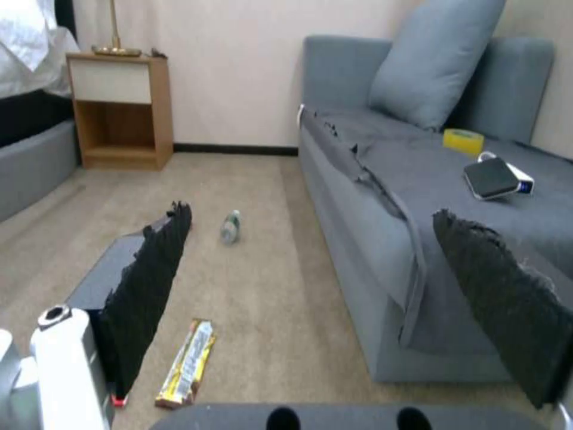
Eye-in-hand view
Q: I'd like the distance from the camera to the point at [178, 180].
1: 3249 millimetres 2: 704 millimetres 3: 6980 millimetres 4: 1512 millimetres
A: 4
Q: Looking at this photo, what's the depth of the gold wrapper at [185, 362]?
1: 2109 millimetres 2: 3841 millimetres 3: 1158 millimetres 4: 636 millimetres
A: 4
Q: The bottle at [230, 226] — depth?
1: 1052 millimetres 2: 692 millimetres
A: 1
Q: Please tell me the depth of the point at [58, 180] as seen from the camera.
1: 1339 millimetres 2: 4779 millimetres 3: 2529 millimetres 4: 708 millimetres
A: 1
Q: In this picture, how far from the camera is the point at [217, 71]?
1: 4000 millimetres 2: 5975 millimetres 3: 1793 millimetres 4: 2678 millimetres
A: 3
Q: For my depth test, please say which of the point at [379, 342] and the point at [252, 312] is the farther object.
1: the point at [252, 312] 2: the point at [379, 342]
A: 1
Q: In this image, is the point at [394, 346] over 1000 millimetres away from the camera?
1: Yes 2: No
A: 2
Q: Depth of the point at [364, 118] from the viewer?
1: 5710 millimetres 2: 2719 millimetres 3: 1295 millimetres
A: 3
